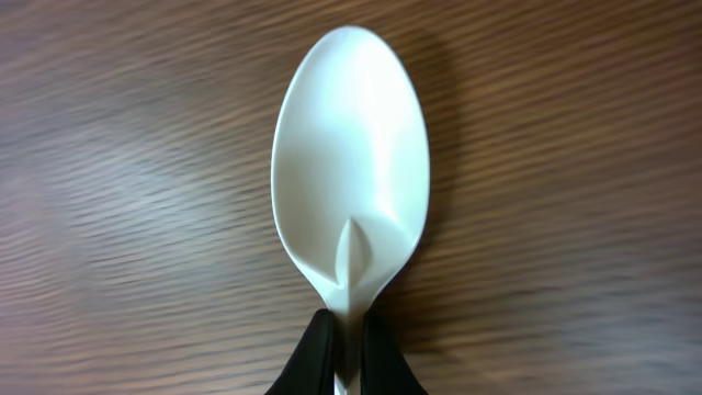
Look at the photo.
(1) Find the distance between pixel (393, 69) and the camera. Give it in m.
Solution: 0.084
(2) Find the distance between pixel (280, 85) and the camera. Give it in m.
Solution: 0.097
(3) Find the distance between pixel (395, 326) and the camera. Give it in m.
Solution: 0.097
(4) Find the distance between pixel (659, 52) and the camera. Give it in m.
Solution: 0.077
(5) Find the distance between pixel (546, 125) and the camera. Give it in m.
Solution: 0.083
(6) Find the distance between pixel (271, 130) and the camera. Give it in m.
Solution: 0.099
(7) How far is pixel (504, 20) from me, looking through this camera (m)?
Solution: 0.083
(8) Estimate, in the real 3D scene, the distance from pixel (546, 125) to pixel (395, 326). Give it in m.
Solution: 0.064
